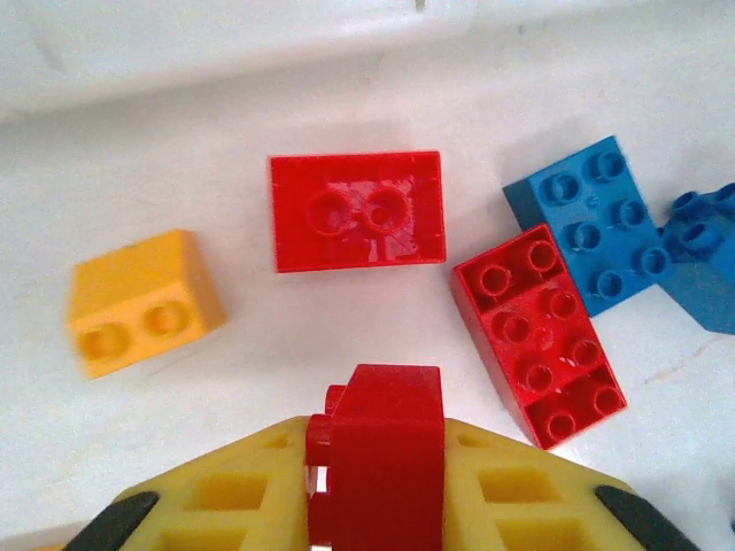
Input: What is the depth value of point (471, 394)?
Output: Around 15.3 cm
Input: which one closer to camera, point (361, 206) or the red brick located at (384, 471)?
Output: The red brick located at (384, 471)
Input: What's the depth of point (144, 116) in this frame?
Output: Around 14.0 cm
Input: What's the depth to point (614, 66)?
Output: Around 15.6 cm
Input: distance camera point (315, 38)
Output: Around 11.4 cm
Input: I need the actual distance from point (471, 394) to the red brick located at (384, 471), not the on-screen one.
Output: Around 8.6 cm
